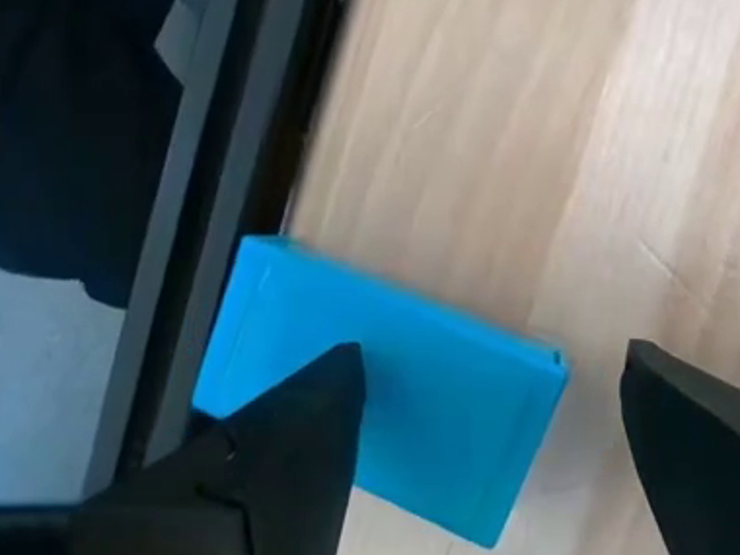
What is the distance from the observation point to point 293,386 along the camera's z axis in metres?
0.088

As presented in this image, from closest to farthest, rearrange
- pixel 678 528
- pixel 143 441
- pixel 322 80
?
pixel 678 528
pixel 322 80
pixel 143 441

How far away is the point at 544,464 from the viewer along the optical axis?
102mm

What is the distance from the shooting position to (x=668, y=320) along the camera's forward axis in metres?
0.095

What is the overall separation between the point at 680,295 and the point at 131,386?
97mm

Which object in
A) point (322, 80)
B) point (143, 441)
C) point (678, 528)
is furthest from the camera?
point (143, 441)

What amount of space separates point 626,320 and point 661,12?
0.047 meters

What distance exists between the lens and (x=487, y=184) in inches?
3.90

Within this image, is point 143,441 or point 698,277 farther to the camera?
point 143,441

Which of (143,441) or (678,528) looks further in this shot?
(143,441)

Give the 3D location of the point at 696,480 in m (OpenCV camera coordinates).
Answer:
(0.042, 0.026, 0.077)

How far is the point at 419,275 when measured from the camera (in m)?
0.103

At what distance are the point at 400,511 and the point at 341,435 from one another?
0.089ft

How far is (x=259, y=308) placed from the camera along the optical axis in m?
0.107

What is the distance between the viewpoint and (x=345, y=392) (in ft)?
0.302

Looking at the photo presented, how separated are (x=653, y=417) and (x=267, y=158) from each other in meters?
0.073

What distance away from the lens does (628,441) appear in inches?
3.90

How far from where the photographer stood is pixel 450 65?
0.322 ft

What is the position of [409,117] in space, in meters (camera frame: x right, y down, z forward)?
(0.007, -0.026, 0.100)

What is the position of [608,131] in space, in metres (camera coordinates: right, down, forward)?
(0.037, -0.023, 0.094)

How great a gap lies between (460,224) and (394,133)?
0.018m

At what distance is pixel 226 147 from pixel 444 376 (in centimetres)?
5.3

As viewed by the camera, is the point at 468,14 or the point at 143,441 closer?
the point at 468,14
